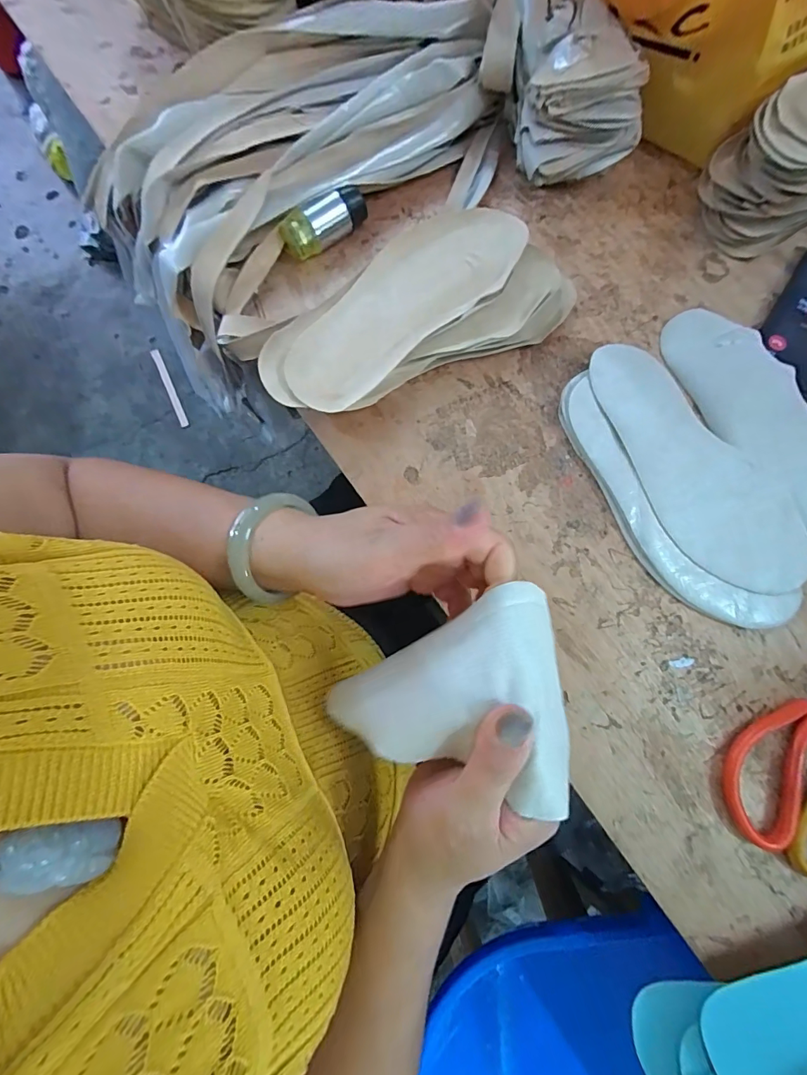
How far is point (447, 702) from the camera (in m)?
0.192
